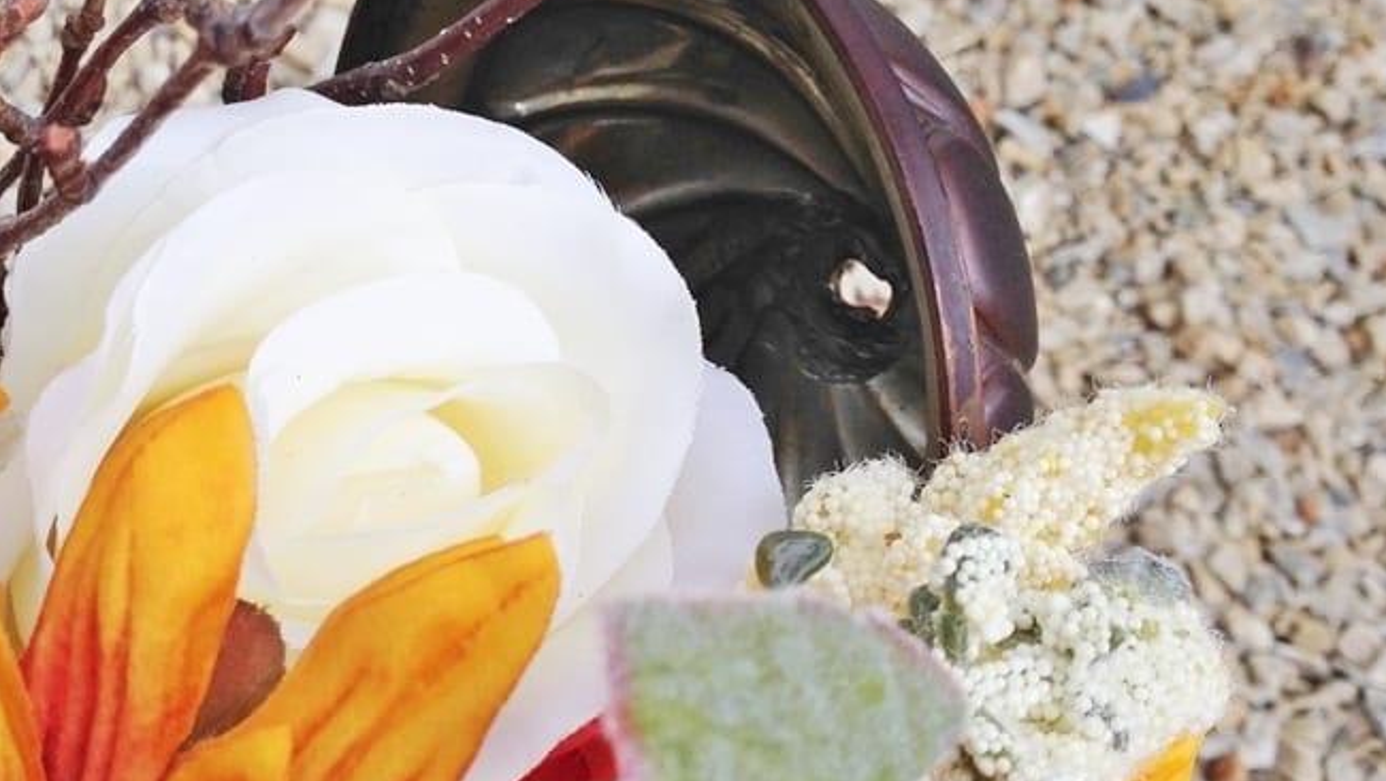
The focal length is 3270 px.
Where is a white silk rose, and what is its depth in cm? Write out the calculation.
Location: (387, 374)
Edges: (22, 259), (777, 489)
Span in pixels = sqrt((777 - 22)^2 + (489 - 259)^2) = 789 px
Real span ≈ 8.4 cm
Depth = focal length * real span / span in pixels = 3270 * 8.4 / 789 = 34.8 cm
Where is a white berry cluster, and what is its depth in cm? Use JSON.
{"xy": [1035, 604], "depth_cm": 34.5}
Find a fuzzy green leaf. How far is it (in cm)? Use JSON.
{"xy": [758, 756], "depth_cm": 28.3}
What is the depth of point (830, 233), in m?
0.469
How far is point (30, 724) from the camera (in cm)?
31.9
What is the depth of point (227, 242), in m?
0.336
